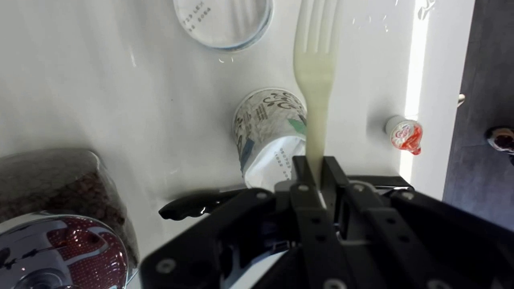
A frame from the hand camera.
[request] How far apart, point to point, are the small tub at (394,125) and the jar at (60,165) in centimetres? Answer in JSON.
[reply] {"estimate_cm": 33.5}
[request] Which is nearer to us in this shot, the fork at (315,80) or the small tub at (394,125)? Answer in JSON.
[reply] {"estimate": "fork"}
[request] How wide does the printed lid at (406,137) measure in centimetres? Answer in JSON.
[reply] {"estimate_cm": 3.3}
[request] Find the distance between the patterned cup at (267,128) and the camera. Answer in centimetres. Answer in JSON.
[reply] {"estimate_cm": 24.5}
